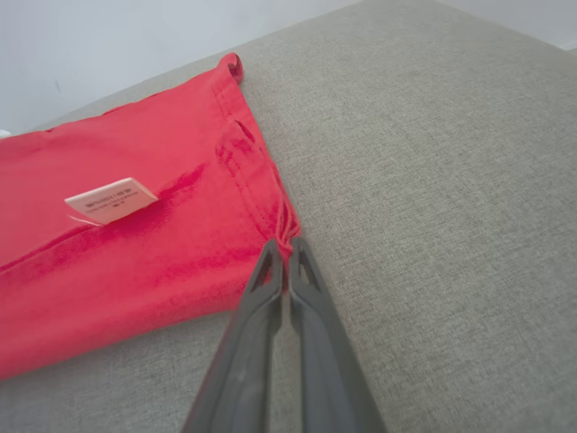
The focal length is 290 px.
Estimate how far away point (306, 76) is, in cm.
21.8
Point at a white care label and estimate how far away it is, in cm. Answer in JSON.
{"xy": [110, 202], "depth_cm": 13.9}
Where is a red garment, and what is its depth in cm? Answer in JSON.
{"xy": [41, 286], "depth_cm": 13.4}
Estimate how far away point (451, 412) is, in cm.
8.7
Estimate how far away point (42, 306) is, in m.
0.127
